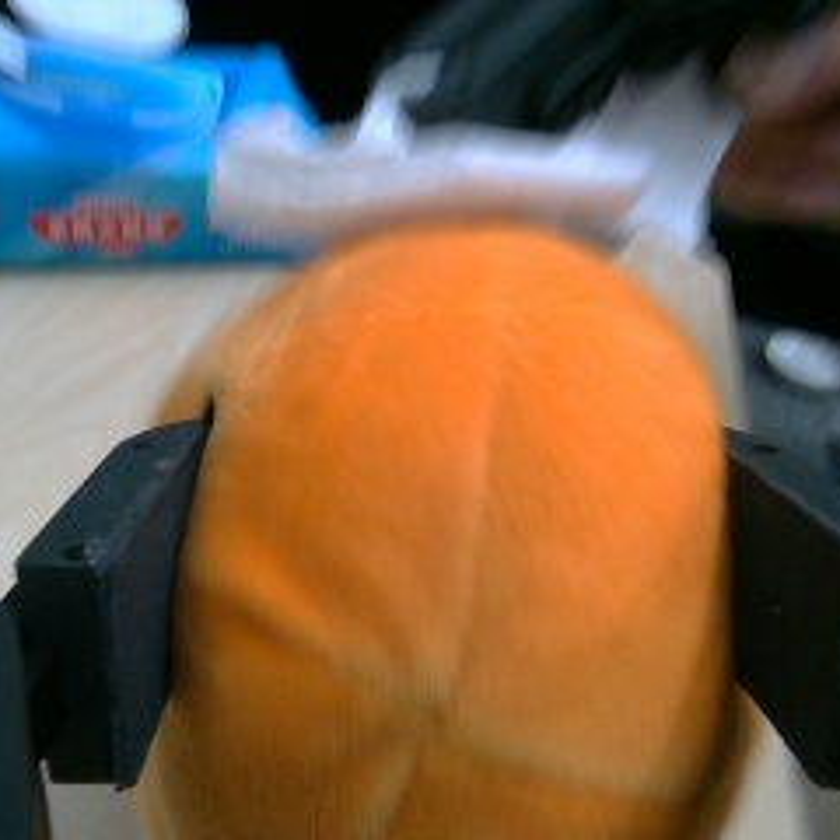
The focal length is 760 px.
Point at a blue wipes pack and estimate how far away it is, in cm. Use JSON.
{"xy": [33, 159], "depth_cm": 29.1}
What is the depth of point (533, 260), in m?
0.087
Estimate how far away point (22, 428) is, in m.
0.256
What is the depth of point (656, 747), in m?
0.073
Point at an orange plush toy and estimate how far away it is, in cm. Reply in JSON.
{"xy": [453, 621], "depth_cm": 7.1}
